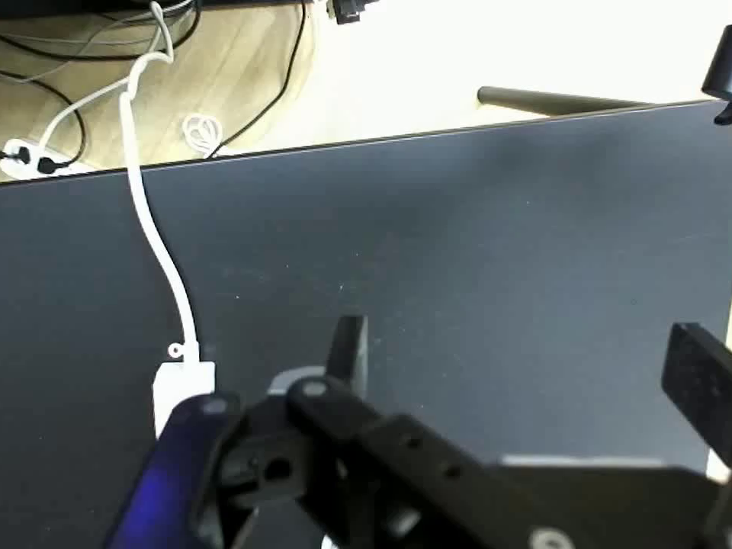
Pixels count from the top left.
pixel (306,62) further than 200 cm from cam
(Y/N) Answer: N.
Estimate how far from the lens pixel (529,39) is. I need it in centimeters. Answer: 136.5 cm.
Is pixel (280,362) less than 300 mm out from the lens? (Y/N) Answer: N.
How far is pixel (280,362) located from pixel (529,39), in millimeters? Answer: 1149 mm.
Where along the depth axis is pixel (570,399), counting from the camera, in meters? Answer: 0.649 m.
